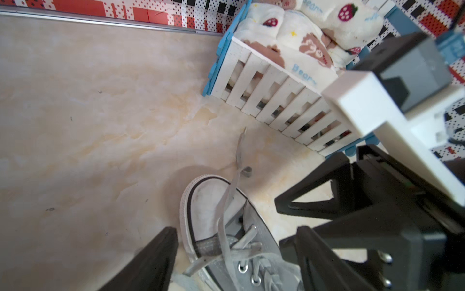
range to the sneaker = 15.9 cm
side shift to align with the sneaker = Left 0.3 cm
